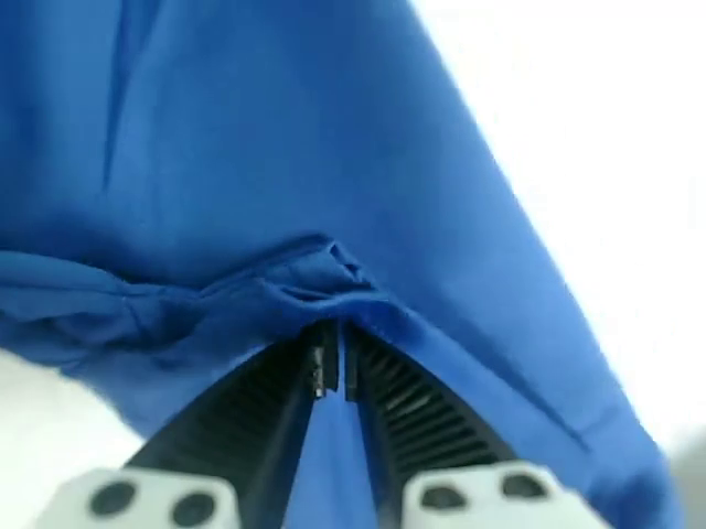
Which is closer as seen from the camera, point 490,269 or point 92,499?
point 92,499

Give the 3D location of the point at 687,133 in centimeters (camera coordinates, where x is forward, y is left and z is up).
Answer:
(12.9, -8.4, 3.4)

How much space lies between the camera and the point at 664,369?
0.487 ft

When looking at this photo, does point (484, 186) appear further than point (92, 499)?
Yes

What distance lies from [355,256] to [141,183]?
0.054 m

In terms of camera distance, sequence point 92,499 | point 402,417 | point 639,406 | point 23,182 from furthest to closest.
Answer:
1. point 639,406
2. point 23,182
3. point 402,417
4. point 92,499

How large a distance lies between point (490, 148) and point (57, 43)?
0.101 m

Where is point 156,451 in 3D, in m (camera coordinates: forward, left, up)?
(0.083, 0.035, -0.031)

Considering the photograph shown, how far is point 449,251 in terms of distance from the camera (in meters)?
0.126

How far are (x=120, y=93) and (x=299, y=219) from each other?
49 mm

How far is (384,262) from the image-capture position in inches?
5.04

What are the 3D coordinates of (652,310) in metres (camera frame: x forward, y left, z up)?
(0.143, -0.082, -0.013)

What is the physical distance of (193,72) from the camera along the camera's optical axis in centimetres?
11.2

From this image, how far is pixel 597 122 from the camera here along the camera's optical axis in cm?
12.7

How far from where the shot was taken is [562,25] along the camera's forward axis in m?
0.120

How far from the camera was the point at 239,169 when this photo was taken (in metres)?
0.119

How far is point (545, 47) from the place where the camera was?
0.398 feet

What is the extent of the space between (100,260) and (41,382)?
0.044 meters

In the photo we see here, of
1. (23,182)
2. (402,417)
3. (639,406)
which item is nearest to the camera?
(402,417)

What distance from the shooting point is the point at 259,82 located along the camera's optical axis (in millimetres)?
113

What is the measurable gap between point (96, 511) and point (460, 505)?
52mm

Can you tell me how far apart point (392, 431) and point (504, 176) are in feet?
0.235

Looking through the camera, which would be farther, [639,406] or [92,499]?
[639,406]
